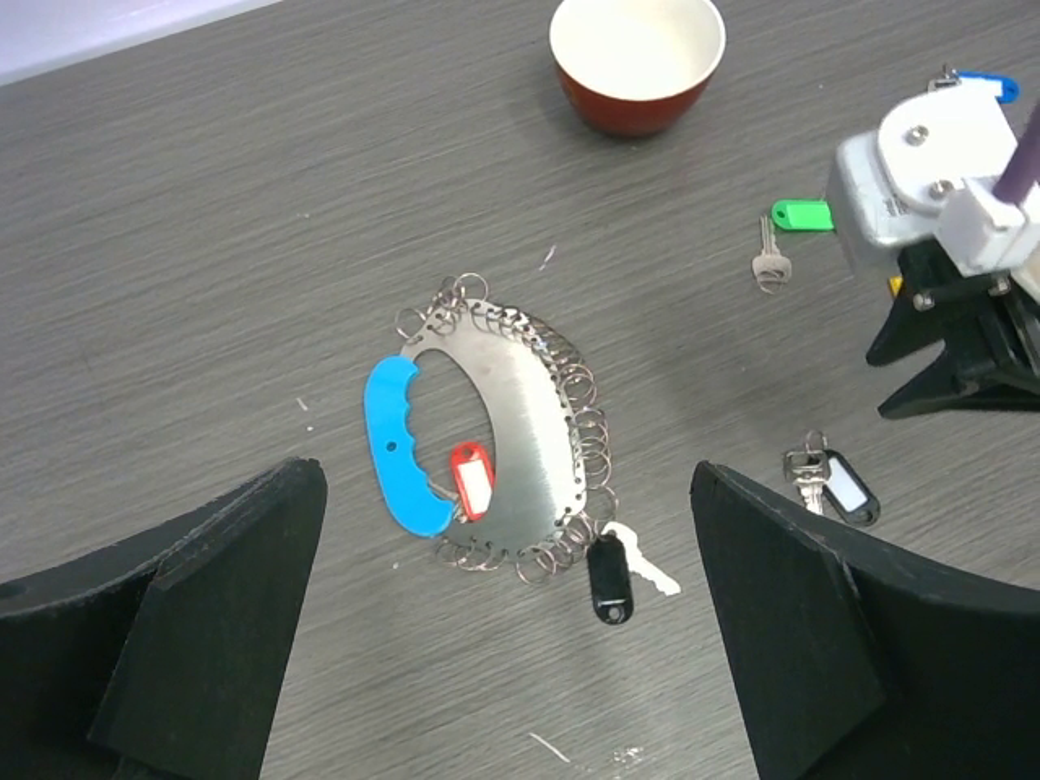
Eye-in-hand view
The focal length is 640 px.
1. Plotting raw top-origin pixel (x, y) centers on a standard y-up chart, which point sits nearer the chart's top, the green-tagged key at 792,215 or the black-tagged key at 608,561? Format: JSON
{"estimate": "the black-tagged key"}
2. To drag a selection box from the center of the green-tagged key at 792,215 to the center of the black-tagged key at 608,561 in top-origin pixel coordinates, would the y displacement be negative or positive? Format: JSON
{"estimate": "positive"}
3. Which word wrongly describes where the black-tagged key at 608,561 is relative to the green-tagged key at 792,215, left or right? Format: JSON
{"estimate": "right"}
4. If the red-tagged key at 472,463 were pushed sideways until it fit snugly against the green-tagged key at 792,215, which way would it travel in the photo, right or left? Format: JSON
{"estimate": "right"}
